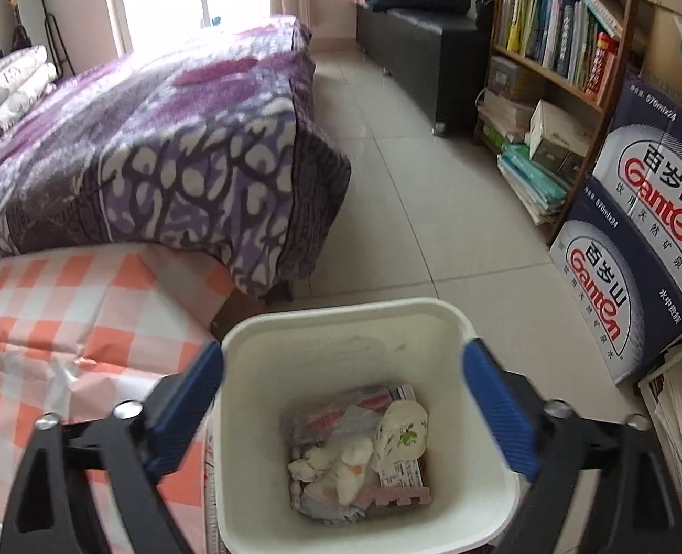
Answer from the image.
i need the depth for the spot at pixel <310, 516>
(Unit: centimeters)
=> Somewhere near 34.5 centimeters.
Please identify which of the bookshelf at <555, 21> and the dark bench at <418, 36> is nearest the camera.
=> Closer: the bookshelf
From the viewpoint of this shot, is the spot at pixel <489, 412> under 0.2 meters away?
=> Yes
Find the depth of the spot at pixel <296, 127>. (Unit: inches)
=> Roughly 14.8 inches.
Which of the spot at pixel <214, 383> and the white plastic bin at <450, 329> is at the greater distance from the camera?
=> Looks like the white plastic bin at <450, 329>.
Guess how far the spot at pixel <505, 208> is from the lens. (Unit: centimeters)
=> Looks like 75.5 centimeters.
